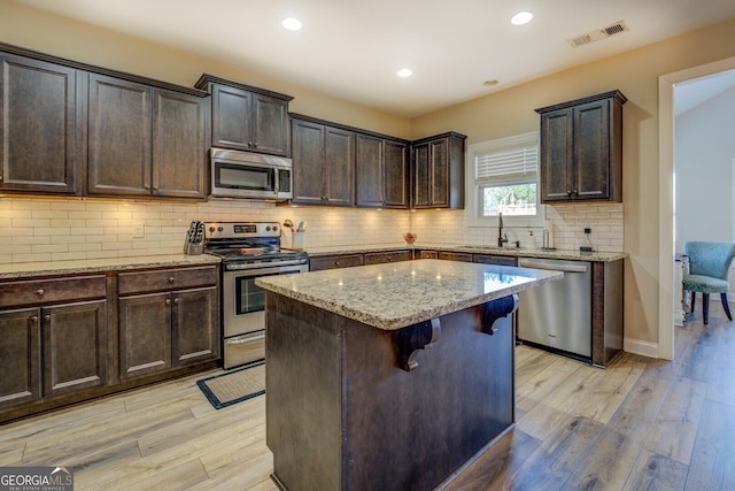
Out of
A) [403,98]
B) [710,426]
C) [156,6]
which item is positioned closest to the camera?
[710,426]

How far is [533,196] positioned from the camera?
431 centimetres

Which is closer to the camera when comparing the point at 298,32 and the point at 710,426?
the point at 710,426

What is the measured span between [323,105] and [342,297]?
3821 mm

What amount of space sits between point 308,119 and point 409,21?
1.58 metres

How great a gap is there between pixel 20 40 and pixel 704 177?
8.33m

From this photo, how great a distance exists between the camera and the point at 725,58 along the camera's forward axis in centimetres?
297

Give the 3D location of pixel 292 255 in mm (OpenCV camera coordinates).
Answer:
(-740, 102, 3529)

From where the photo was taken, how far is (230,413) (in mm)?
2412

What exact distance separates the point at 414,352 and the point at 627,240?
3129mm

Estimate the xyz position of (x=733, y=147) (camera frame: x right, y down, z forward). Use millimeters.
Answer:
(5344, -1426, 5238)

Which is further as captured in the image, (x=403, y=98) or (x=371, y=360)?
(x=403, y=98)

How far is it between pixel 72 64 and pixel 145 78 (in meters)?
0.46

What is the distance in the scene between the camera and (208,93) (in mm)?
3248

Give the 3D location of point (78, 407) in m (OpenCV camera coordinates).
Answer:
(-2.01, 1.13, 2.50)

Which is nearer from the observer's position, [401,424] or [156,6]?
[401,424]

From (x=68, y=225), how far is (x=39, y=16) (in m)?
1.62

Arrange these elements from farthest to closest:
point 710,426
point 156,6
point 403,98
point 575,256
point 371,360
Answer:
point 403,98, point 575,256, point 156,6, point 710,426, point 371,360

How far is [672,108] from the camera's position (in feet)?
10.5

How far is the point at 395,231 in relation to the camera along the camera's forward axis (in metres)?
5.50

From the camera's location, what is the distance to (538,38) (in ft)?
10.4

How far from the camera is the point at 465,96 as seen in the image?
4641 mm

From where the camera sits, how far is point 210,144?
10.8 ft
